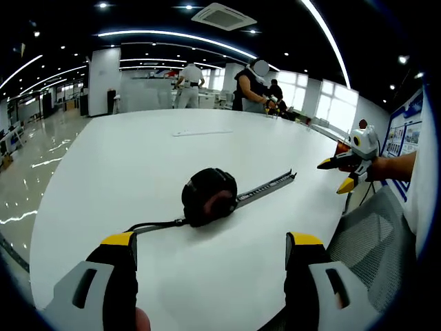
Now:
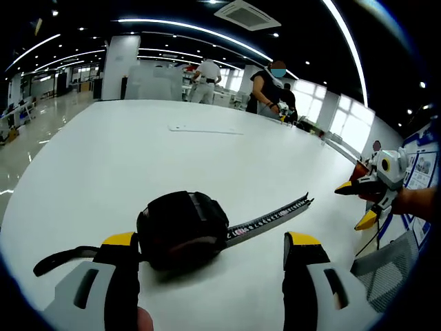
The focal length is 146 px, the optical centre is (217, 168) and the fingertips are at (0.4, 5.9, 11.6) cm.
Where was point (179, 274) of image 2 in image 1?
[206, 230]
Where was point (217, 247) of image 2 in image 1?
[232, 203]
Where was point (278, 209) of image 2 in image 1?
[268, 182]
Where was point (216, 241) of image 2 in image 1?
[232, 197]
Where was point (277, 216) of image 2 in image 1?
[268, 187]
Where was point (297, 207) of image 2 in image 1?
[283, 180]
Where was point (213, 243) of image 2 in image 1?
[229, 198]
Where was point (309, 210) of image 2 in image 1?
[294, 182]
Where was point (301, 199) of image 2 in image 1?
[286, 174]
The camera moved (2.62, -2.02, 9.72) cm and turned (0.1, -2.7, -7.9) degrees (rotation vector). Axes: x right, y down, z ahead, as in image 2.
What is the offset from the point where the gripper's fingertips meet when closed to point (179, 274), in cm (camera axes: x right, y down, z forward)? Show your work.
Same point in image 1: (206, 230)
Lens distortion: too large to triangulate
Depth ≈ 12.5 cm
Right of the camera ≈ -4.2 cm
Down from the camera ≈ 11.6 cm
From the fingertips = (right, down, depth) - fingertips = (-4.2, 11.6, 12.5) - (0.4, 5.9, 11.6) = (-4.6, 5.7, 0.9) cm
Between the fingers? no
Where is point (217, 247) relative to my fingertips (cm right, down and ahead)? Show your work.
Same point in image 1: (232, 203)
Lens distortion: too large to triangulate
Depth ≈ 13.7 cm
Right of the camera ≈ 0.0 cm
Down from the camera ≈ 8.4 cm
From the fingertips = (right, down, depth) - fingertips = (0.0, 8.4, 13.7) - (0.4, 5.9, 11.6) = (-0.4, 2.5, 2.1) cm
Between the fingers? no
